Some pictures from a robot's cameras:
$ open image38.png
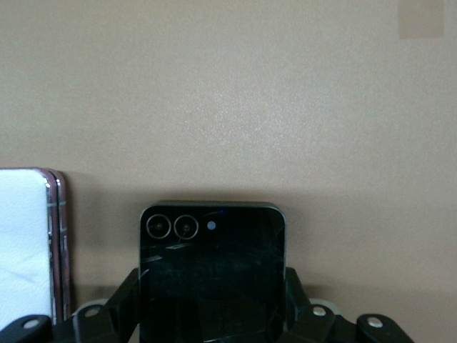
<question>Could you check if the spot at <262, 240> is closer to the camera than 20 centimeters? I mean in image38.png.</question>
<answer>Yes.</answer>
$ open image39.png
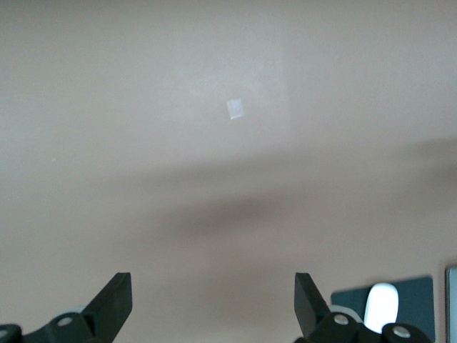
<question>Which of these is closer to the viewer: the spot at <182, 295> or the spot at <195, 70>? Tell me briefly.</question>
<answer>the spot at <195, 70></answer>
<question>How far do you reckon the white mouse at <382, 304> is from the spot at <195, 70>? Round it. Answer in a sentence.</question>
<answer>I'd say 56 centimeters.</answer>
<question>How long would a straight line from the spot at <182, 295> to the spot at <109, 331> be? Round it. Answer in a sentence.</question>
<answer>I get 44 centimeters.</answer>
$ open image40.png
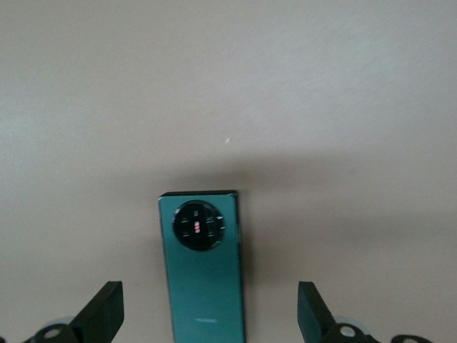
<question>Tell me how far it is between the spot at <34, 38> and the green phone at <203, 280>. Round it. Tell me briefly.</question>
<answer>~27 centimeters</answer>
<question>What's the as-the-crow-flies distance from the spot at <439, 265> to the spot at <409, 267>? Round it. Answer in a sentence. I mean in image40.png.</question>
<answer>It comes to 2 centimeters.</answer>
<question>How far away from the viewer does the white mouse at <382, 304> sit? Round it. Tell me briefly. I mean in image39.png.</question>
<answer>54 centimeters from the camera.</answer>
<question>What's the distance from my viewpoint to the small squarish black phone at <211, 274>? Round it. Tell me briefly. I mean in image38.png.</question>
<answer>Close to 13 centimeters.</answer>
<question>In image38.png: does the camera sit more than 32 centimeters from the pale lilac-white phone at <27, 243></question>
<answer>No.</answer>
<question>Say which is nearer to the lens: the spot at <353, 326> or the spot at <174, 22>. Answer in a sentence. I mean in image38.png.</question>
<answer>The spot at <353, 326> sits closer.</answer>
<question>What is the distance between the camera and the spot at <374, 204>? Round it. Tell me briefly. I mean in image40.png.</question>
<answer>25 centimeters.</answer>
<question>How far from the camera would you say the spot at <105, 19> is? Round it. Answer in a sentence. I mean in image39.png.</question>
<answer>The camera is 44 centimeters from the spot at <105, 19>.</answer>
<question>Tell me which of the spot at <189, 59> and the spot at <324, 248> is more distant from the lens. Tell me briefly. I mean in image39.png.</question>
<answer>Probably the spot at <324, 248>.</answer>
